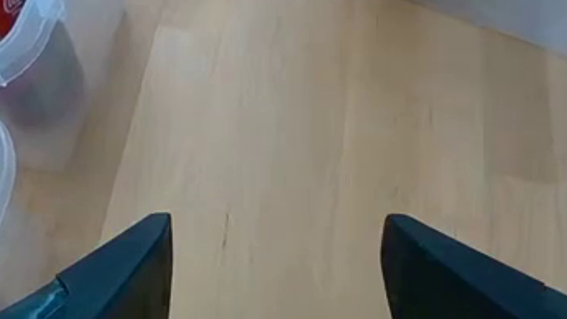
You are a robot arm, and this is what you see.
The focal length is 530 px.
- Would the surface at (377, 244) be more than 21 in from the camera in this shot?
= no
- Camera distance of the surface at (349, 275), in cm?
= 32.6
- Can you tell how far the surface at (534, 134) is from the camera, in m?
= 0.382
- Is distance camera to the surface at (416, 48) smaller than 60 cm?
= yes
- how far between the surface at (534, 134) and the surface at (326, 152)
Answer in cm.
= 14.4
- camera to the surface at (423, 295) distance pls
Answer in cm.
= 8.9
